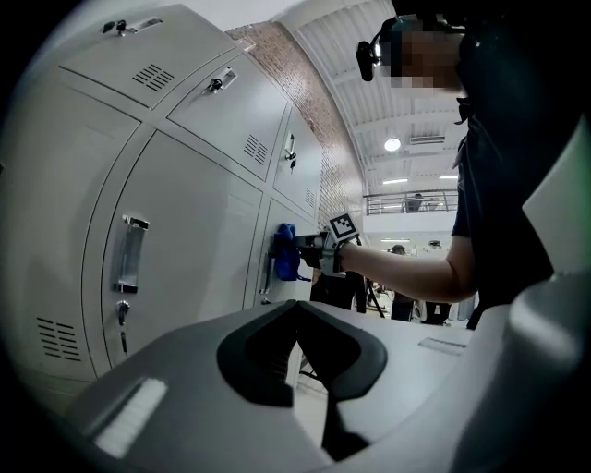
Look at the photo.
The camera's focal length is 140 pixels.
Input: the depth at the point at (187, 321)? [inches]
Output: 7.3 inches.
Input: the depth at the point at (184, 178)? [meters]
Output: 0.191 meters.
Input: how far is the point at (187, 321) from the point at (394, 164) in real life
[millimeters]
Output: 5896 millimeters.
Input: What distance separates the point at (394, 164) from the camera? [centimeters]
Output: 399.8 centimeters.
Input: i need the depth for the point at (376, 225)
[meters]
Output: 4.550 meters.
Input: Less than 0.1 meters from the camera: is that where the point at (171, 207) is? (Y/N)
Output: N.
